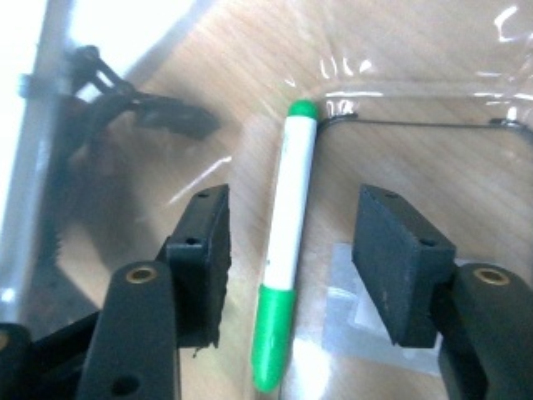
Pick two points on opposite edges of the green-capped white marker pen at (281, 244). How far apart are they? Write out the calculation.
True size ≈ 1.4 cm
Edges: (268, 243), (298, 247)
Apparent size = √((298 − 268)² + (247 − 243)²) = 30 px
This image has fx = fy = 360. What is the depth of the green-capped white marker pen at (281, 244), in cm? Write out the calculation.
Depth = focal length × true size ÷ apparent size = 360 × 1.4 ÷ 30 = 16.8 cm
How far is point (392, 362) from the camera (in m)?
0.165
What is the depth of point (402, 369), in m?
0.163
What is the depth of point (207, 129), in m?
0.206
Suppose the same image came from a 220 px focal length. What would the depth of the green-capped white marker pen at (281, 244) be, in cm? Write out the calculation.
Depth = focal length × true size ÷ apparent size = 220 × 1.4 ÷ 30 = 10.3 cm
